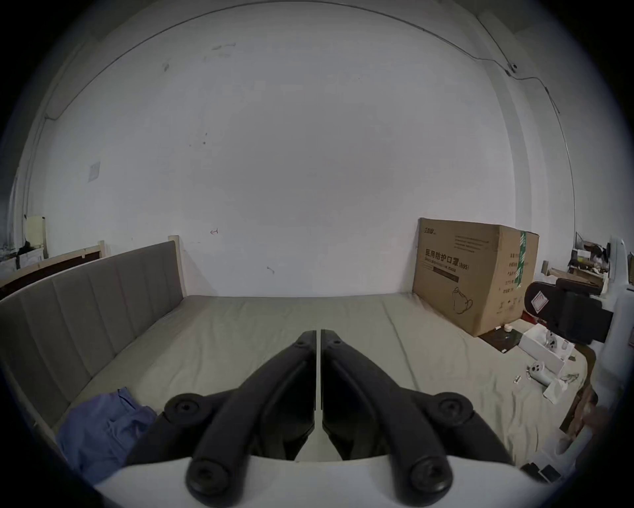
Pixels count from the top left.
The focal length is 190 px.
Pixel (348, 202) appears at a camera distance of 102 centimetres.
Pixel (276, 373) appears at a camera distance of 7 centimetres.
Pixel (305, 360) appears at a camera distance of 8 centimetres.
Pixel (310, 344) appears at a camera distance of 9 centimetres.
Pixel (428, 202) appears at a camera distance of 107 centimetres.
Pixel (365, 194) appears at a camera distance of 102 centimetres.
